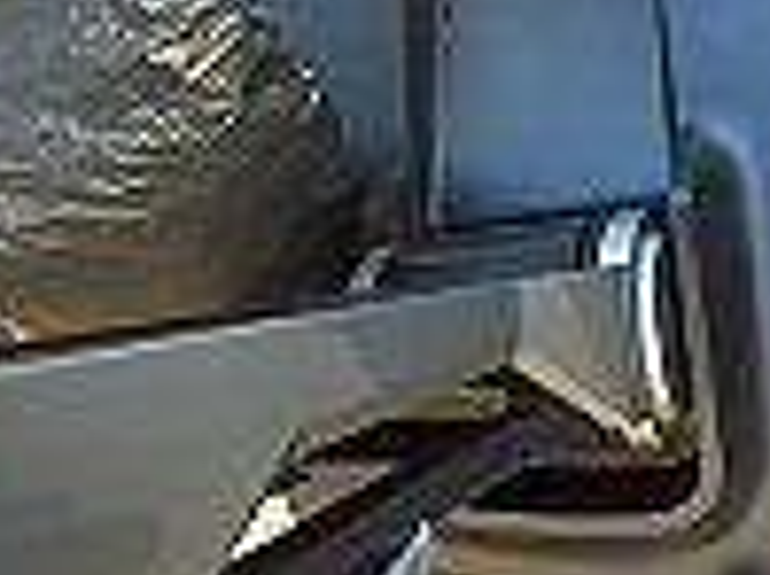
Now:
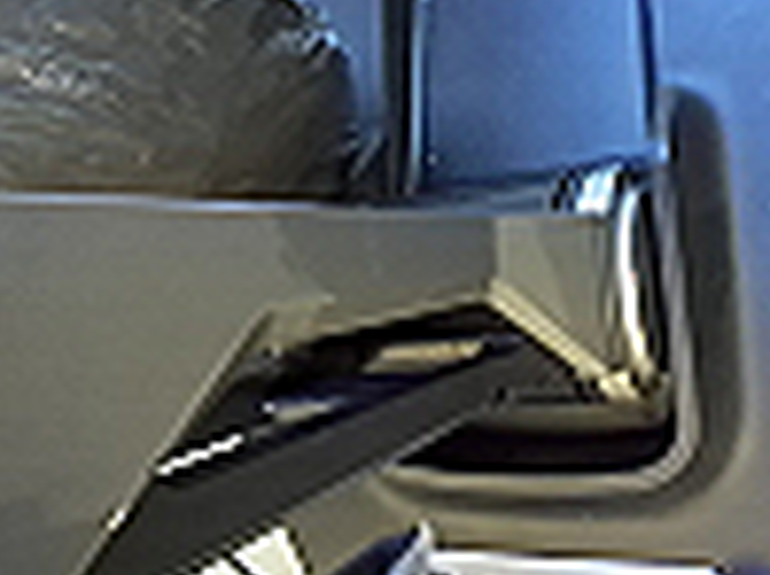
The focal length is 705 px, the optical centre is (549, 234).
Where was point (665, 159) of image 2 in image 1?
[681, 208]
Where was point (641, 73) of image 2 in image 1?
[664, 115]
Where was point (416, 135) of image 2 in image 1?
[438, 174]
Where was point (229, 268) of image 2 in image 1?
[255, 414]
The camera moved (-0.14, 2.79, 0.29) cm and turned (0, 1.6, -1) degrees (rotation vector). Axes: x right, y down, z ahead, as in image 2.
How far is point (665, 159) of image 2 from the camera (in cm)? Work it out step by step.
In image 1: (681, 208)
Lens distortion: small
With the camera's turn undone = (681, 208) rotated by (0, -1.6, 1) degrees = (661, 210)
Disparity in y = 210 − 159 = 51 px
Pixels from centre = 210 − 234 = -24 px
Depth = (focal length × move down − pixels from centre × move ahead) ÷ disparity = (705 × 2.79 − (-24) × 0.29) ÷ 51 = (1966.95 − (-6.96)) ÷ 51 = 1973.91 ÷ 51 = 38.7 cm
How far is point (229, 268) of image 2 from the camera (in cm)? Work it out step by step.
In image 1: (255, 414)
Lens distortion: small
With the camera's turn undone = (255, 414) rotated by (0, -1.6, 1) degrees = (228, 411)
Disparity in y = 411 − 268 = 143 px
Pixels from centre = 411 − 234 = 177 px
Depth = (focal length × move down − pixels from centre × move ahead) ÷ disparity = (705 × 2.79 − 177 × 0.29) ÷ 143 = (1966.95 − 51.33) ÷ 143 = 1915.62 ÷ 143 = 13.4 cm
